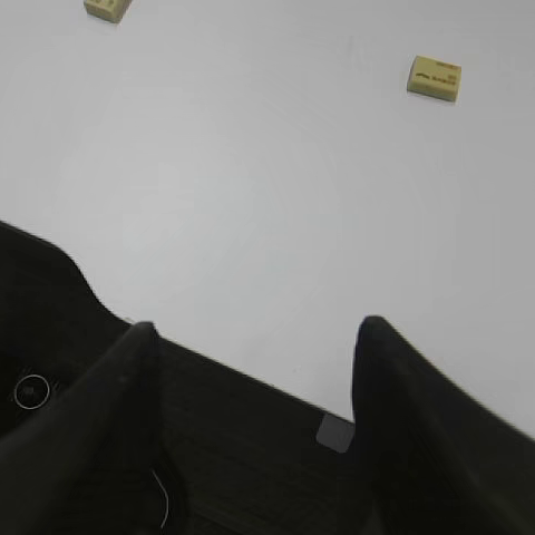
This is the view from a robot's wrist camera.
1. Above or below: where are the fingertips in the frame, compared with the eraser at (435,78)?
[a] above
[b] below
b
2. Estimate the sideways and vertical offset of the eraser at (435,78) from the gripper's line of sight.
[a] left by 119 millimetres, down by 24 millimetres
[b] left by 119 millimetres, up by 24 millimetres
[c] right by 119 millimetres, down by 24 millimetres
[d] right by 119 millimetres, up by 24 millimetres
d
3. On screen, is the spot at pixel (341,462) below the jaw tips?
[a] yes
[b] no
a
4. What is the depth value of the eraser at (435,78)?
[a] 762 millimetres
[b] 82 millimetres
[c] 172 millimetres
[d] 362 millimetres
d
